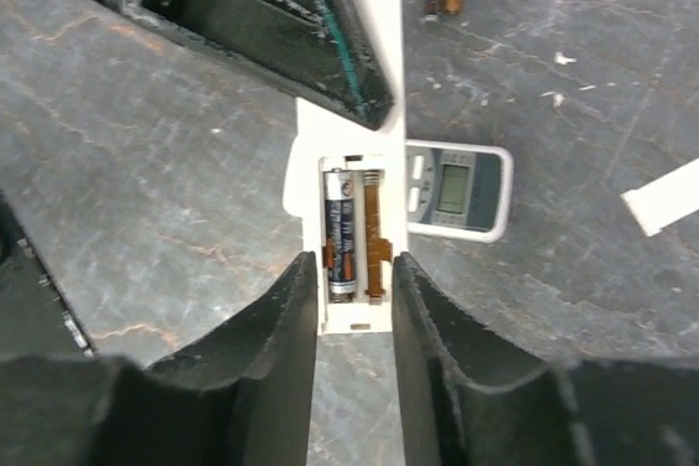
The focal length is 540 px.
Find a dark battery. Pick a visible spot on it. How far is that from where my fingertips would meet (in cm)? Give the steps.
Where the fingertips would meet: at (354, 261), depth ≈ 15.0 cm
Dark battery: at (338, 193), depth ≈ 17.8 cm
Ahead = object depth - fingertip depth = 17.8 - 15.0 = 2.8 cm
Right of the fingertips ≈ -0.6 cm
Down from the fingertips ≈ -1.9 cm
Straight-line distance = sqrt(ahead^2 + right^2 + down^2) = sqrt(2.8^2 + (-0.6)^2 + (-1.9)^2) = 3.4 cm
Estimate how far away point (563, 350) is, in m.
0.29
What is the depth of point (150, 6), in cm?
15.0
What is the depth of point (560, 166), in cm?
30.6
